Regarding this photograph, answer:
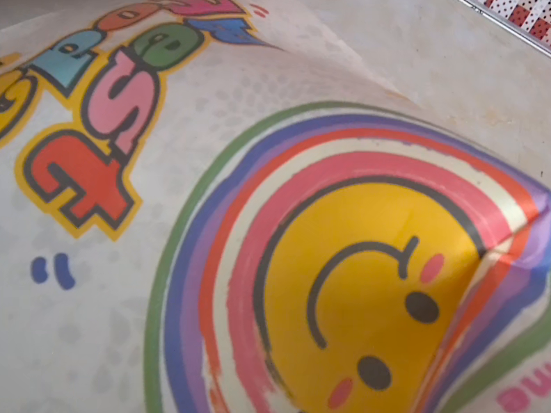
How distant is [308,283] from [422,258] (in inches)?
1.28

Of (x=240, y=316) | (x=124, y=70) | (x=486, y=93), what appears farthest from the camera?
(x=486, y=93)

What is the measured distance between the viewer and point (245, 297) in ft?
0.447

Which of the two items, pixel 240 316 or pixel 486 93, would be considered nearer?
pixel 240 316

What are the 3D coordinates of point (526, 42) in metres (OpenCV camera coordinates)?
(0.295, -0.182, 0.501)

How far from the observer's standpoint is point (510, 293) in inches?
3.90

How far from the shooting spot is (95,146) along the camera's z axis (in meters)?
0.160

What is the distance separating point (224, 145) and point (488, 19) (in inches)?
19.15

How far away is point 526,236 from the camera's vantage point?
0.112 meters

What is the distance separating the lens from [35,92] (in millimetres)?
171

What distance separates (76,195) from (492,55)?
0.427m

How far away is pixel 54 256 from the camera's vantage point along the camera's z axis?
152 millimetres

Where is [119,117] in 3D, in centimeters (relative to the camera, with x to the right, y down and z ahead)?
(-4.5, -2.6, 16.2)

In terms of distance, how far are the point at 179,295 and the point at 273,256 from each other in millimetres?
28

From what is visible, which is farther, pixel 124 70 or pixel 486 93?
pixel 486 93

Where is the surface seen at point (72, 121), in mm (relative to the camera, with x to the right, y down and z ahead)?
(-59, -24, 164)

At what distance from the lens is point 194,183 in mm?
150

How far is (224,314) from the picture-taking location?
0.448 ft

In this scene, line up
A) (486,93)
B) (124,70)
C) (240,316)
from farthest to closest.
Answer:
(486,93) > (124,70) > (240,316)

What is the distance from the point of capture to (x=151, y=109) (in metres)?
0.161

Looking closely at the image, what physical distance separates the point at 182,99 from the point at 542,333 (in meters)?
0.124
